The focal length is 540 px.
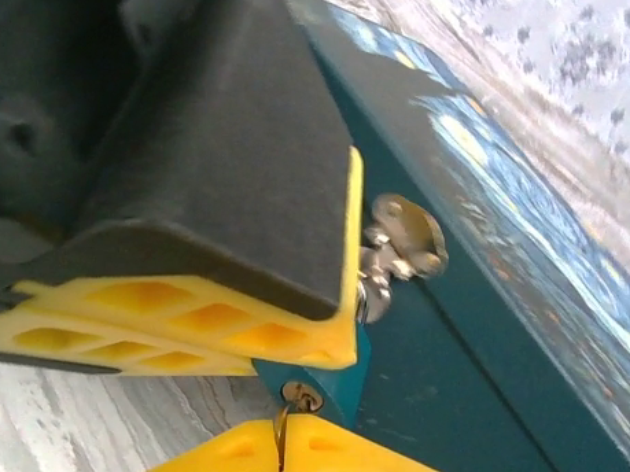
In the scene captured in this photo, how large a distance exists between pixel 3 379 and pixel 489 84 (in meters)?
0.422

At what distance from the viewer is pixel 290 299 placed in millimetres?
64

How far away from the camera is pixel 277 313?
0.068m

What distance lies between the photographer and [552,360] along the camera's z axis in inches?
4.67

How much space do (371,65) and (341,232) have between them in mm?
101

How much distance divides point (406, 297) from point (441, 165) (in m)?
0.038

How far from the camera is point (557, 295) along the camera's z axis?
0.145 metres

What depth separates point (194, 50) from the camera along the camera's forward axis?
6.3cm

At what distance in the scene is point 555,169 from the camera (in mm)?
424

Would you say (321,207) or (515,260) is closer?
(321,207)

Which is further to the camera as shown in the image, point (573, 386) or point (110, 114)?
point (573, 386)

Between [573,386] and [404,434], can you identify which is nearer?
[573,386]

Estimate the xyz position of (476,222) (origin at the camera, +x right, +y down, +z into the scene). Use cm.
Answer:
(4.0, -0.3, 13.8)

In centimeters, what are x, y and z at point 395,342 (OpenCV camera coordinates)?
(2.0, 2.7, 13.7)

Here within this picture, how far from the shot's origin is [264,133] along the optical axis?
6.5 cm

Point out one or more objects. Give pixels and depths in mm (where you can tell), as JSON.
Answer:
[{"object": "keyhole", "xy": [304, 395], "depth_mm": 111}, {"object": "key", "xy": [280, 420]}]

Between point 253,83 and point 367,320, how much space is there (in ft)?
0.280

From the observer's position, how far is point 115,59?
59 mm
